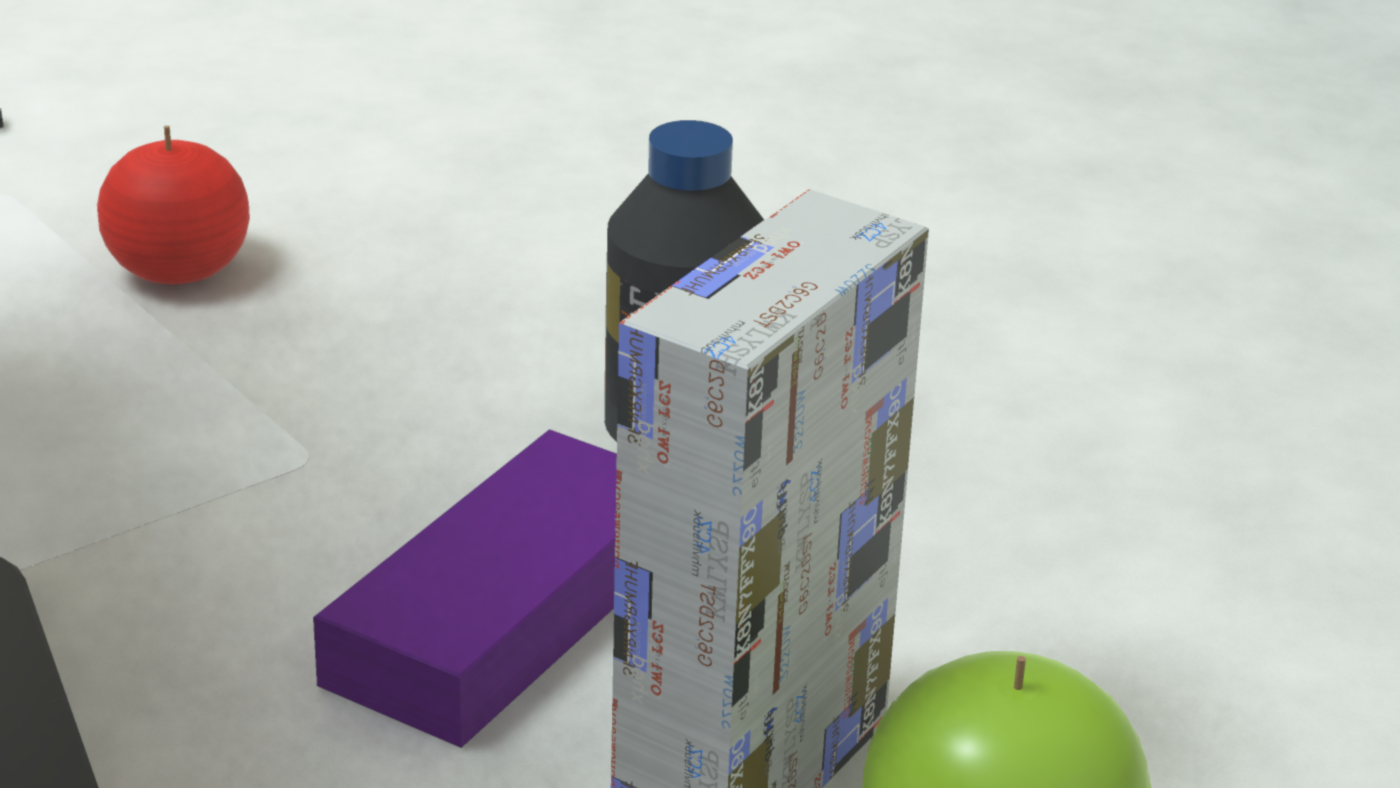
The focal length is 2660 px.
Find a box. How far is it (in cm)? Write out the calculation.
Position in the image: (480, 595)
Edges: (430, 524), (546, 669)
Size in pixels = √((546 − 430)² + (669 − 524)²) = 186 px
Real size ≈ 6.4 cm
Distance from the camera = focal length × real size ÷ size in pixels = 2660 × 6.4 ÷ 186 = 91.5 cm
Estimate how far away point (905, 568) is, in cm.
92.6
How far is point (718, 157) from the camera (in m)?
0.933
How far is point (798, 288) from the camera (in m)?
0.724
